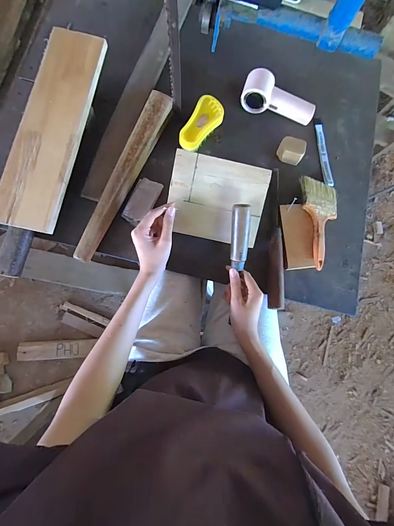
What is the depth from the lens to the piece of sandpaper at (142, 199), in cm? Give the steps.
Edge pixels: (153, 181), (130, 224)
Real size across the view ≈ 9.7 cm
Apparent size = √((153 − 130)² + (224 − 181)²) = 49 px
Focal length ≈ 260 px
Depth = focal length × real size / apparent size = 260 × 9.7 / 49 = 51.5 cm
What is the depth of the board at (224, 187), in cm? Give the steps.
Edge pixels: (169, 188), (262, 210)
Real size across the view ≈ 17.5 cm
Apparent size = √((262 − 169)² + (210 − 188)²) = 96 px
Depth = focal length × real size / apparent size = 260 × 17.5 / 96 = 47.4 cm
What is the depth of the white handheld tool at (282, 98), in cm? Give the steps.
Edge pixels: (243, 86), (315, 110)
Real size across the view ≈ 16.4 cm
Apparent size = √((315 − 243)² + (110 − 86)²) = 76 px
Depth = focal length × real size / apparent size = 260 × 16.4 / 76 = 56.1 cm
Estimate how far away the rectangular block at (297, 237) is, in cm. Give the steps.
Edge pixels: (295, 204), (301, 269)
Real size across the view ≈ 13.2 cm
Apparent size = √((301 − 295)² + (269 − 204)²) = 65 px
Depth = focal length × real size / apparent size = 260 × 13.2 / 65 = 52.8 cm
